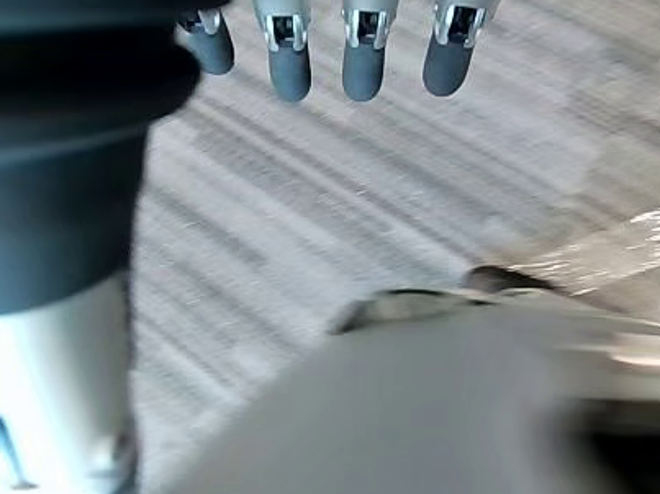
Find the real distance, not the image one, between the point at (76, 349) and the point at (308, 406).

0.106 meters

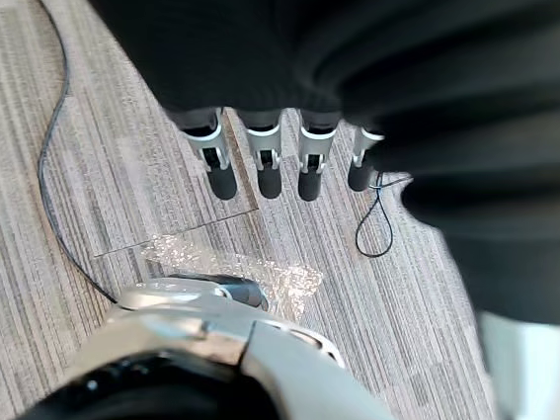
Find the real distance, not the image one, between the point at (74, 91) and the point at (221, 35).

0.715 meters

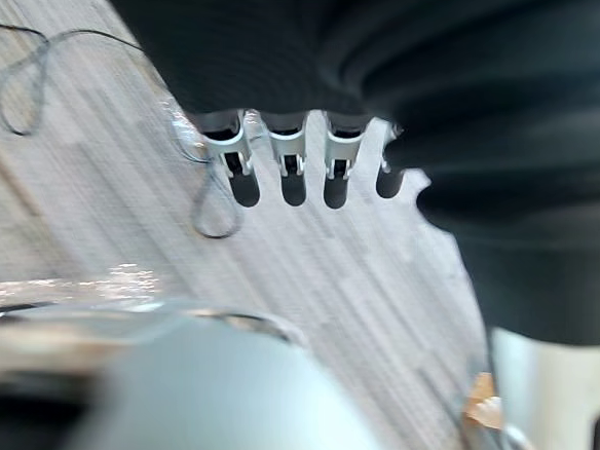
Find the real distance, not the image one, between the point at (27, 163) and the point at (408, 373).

0.919 meters

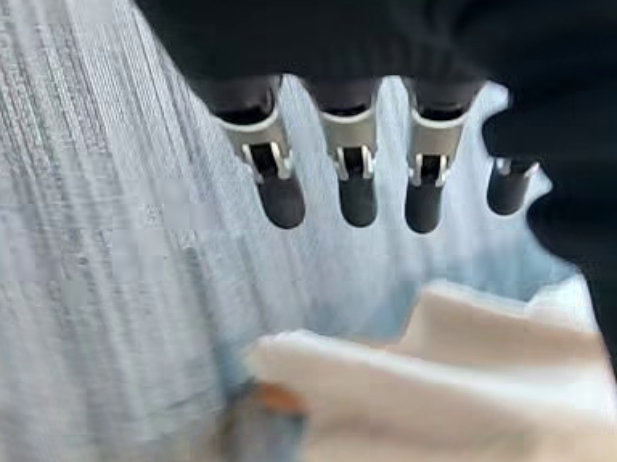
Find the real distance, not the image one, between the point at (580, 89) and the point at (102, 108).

0.641 meters

